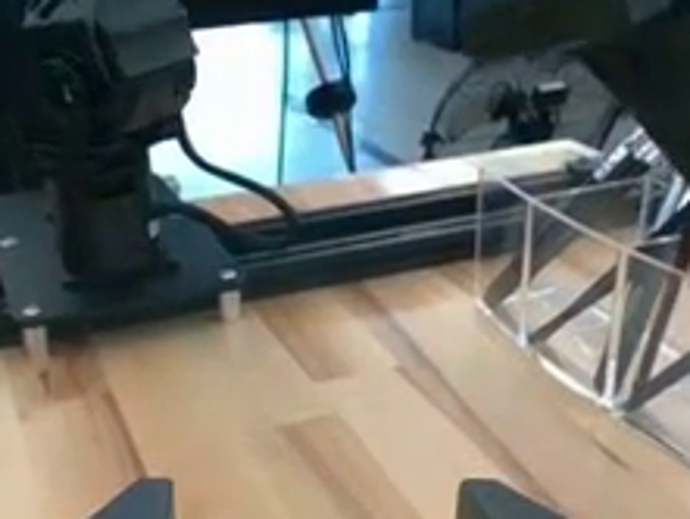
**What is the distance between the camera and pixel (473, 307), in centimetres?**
About 55.6 cm.

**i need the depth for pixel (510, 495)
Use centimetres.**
Pixel (510, 495) sits about 10.2 cm away.

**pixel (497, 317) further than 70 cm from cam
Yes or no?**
no

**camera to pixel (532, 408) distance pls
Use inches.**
Estimated at 18.2 in.

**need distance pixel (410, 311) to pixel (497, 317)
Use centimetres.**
Approximately 4.6 cm.

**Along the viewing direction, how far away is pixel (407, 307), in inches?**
The camera is 21.9 in from pixel (407, 307).

